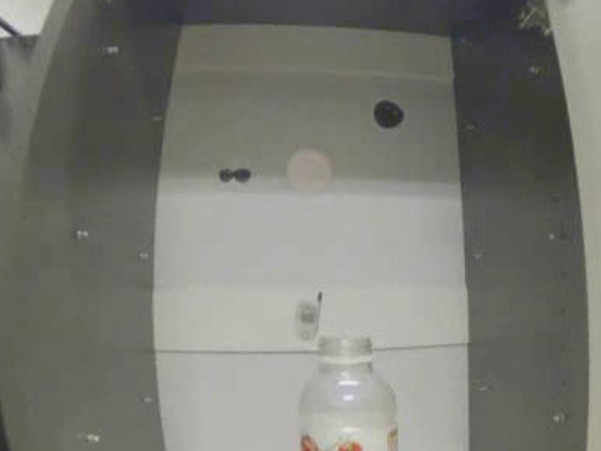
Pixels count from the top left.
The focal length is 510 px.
Please identify which of the spot at (248, 51) and the spot at (513, 214) is nearest the camera.
the spot at (513, 214)
dist the spot at (216, 333) to the spot at (17, 138)? I need it in centimeters.
35.9cm
How far is the spot at (409, 276) from me, looking through this camera? I need it in centimeters.
56.7cm
Looking at this photo, is the spot at (329, 3) or the spot at (17, 138) farther from where the picture was taken?
the spot at (329, 3)
Looking at this photo, what's the depth of the spot at (216, 333)? I need it in centimeters.
55.1cm
Distance between the spot at (513, 214) and the spot at (409, 276) please
I need it in centimeters.
17.2cm
The spot at (408, 2) — depth? I need it in centimeters.
52.7cm
dist the spot at (408, 2) to the spot at (329, 3)? I need it in centimeters.
9.6cm
